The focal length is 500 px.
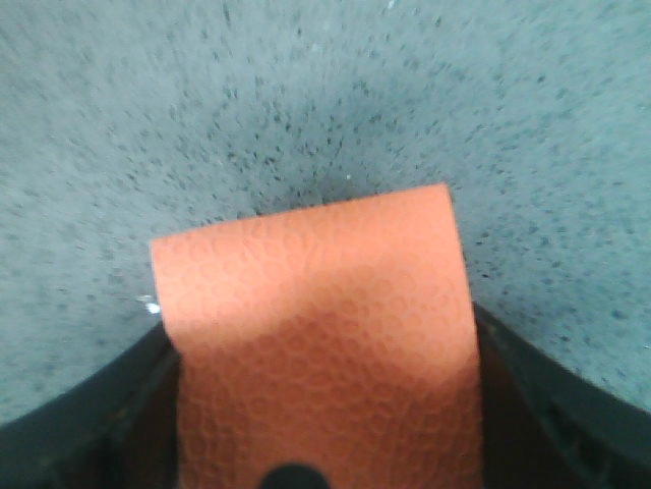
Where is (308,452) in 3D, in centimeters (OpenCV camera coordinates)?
(-0.3, 4.2, 9.2)

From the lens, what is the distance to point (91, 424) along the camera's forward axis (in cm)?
6.9

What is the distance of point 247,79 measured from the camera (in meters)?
0.195

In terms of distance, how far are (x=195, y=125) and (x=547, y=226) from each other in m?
0.138

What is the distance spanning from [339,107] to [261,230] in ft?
0.353

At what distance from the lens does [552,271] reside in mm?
184

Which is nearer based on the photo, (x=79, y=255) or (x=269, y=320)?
(x=269, y=320)

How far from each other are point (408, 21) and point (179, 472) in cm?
17.5

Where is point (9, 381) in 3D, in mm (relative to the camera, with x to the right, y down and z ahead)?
(-111, 56, 176)

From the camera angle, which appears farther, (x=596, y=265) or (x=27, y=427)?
(x=596, y=265)

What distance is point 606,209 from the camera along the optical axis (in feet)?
0.615

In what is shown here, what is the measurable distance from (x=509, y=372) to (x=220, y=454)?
5.4 centimetres

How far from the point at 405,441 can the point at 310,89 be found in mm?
139

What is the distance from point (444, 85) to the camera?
0.641 ft

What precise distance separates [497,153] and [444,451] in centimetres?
12.6

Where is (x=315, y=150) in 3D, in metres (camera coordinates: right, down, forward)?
(-0.004, -0.027, 0.191)

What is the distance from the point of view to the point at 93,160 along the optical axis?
189 mm

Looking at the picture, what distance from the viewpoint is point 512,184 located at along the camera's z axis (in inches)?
7.43

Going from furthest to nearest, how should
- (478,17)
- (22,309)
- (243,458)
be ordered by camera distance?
(478,17) > (22,309) > (243,458)

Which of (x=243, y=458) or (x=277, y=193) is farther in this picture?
(x=277, y=193)

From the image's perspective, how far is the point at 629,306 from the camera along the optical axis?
18.2 cm

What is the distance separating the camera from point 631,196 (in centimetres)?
18.8

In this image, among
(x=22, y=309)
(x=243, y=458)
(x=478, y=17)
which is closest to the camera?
(x=243, y=458)
